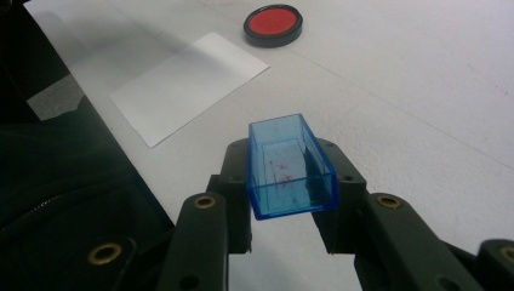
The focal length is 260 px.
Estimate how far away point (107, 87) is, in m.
0.298
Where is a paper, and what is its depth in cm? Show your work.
Location: (176, 91)
Edges: (130, 121), (238, 47)
Size in pixels = sqrt((238 - 130)^2 + (121 - 47)^2) = 131 px
True size ≈ 14.4 cm
Depth = focal length * true size / size in pixels = 260 * 14.4 / 131 = 28.6 cm
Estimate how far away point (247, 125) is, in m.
0.240
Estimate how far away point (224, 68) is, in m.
0.288
